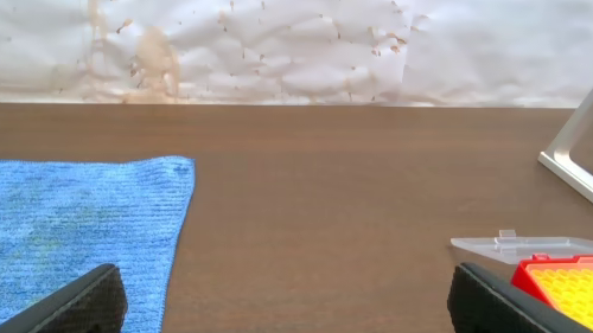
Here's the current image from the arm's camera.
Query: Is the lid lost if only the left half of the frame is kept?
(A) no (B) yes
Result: (B)
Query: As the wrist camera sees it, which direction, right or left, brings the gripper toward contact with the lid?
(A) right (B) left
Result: (A)
